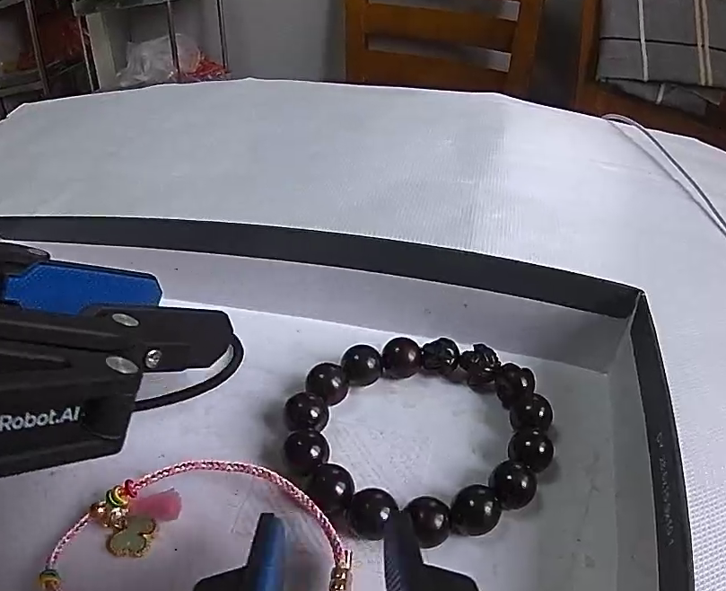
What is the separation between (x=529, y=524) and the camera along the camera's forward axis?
0.150 m

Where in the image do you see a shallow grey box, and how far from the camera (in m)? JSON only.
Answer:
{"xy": [663, 438], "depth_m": 0.135}

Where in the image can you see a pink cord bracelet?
(202,474)

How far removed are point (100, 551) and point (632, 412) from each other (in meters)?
0.175

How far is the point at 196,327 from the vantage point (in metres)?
0.157

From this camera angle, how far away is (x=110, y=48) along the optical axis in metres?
1.251

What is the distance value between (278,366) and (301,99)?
336mm

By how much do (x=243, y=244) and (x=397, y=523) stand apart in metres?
0.133

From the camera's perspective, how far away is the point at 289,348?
209mm

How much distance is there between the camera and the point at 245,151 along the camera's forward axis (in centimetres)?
37.6

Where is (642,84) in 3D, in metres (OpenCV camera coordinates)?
(0.528, -0.422, 0.905)

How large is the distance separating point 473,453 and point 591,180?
25.4cm

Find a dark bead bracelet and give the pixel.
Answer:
(421,438)

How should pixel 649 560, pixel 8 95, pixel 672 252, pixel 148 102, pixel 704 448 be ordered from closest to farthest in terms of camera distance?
pixel 649 560, pixel 704 448, pixel 672 252, pixel 148 102, pixel 8 95

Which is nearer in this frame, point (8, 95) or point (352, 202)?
point (352, 202)

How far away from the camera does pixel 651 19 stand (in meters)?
0.842

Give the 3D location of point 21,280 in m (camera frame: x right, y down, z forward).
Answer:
(-0.101, -0.008, 0.143)

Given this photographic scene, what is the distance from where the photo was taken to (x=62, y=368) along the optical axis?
8.9 cm

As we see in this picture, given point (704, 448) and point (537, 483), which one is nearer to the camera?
point (537, 483)

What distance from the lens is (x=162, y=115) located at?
458 mm
